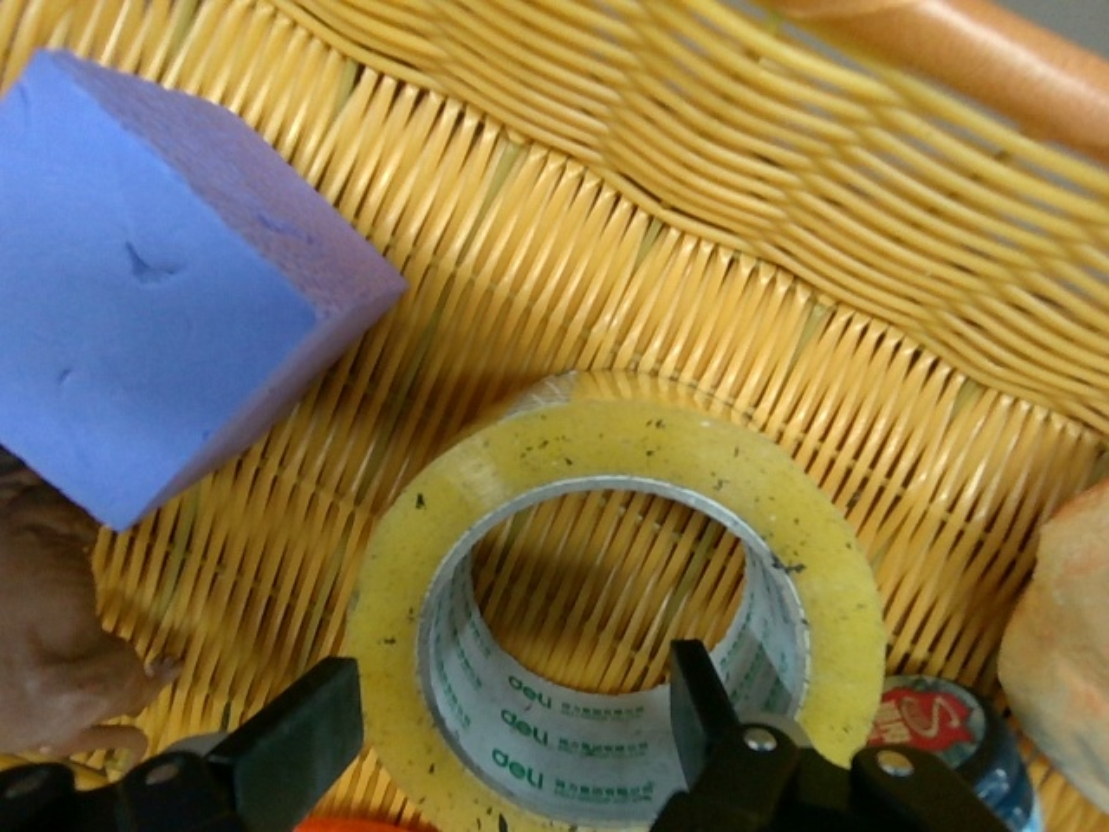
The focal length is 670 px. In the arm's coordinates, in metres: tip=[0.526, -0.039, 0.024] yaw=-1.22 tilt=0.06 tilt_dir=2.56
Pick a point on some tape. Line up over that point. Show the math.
Tape: pixel (494, 746)
Going straight down, the gripper lands at: (521, 629)
Error right in the picture ≈ -0.003 m
Error up in the picture ≈ -0.012 m
Picture right, in the arm's axes = (cos(yaw), sin(yaw)) = (cos(-1.22), sin(-1.22)) = (0.344, -0.939)
Picture up, in the arm's axes = (-sin(yaw), cos(yaw)) = (0.939, 0.344)
Move = error right * picture right + error up * picture up = -0.003 * (0.344, -0.939) + (-0.012) * (0.939, 0.344) = (-0.012, -0.001) m
New position = tip + move = (0.526, -0.039) + (-0.012, -0.001) = (0.514, -0.040) m
Length of the move = sqrt((-0.012)^2 + (-0.001)^2) = 0.012 m
Lined up before the move (within 0.02 m)? 0.012 < 0.02, so yes
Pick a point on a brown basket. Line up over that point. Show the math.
Brown basket: pixel (645, 186)
Going straight down, the gripper lands at: (521, 629)
Error right in the picture ≈ 0.031 m
Error up in the picture ≈ 0.114 m
Picture right, in the arm's axes = (cos(yaw), sin(yaw)) = (cos(-1.22), sin(-1.22)) = (0.344, -0.939)
Picture up, in the arm's axes = (-sin(yaw), cos(yaw)) = (0.939, 0.344)
Move = error right * picture right + error up * picture up = 0.031 * (0.344, -0.939) + 0.114 * (0.939, 0.344) = (0.118, 0.010) m
New position = tip + move = (0.526, -0.039) + (0.118, 0.010) = (0.644, -0.029) m
Length of the move = sqrt(0.118^2 + 0.010^2) = 0.118 m
Lined up before the move (within 0.02 m)? 0.118 >= 0.02, so no
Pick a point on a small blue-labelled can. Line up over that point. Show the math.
Small blue-labelled can: pixel (926, 711)
Going straight down, the gripper lands at: (521, 629)
Error right in the picture ≈ 0.098 m
Error up in the picture ≈ -0.009 m
Picture right, in the arm's axes = (cos(yaw), sin(yaw)) = (cos(-1.22), sin(-1.22)) = (0.344, -0.939)
Picture up, in the arm's axes = (-sin(yaw), cos(yaw)) = (0.939, 0.344)
Move = error right * picture right + error up * picture up = 0.098 * (0.344, -0.939) + (-0.009) * (0.939, 0.344) = (0.025, -0.095) m
New position = tip + move = (0.526, -0.039) + (0.025, -0.095) = (0.551, -0.134) m
Length of the move = sqrt(0.025^2 + (-0.095)^2) = 0.098 m
Lined up before the move (within 0.02 m)? 0.098 >= 0.02, so no
